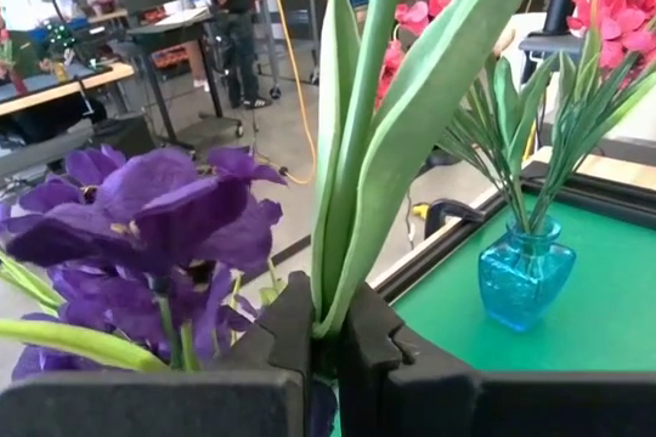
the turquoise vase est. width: 8.1 cm
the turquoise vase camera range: 38.1 cm
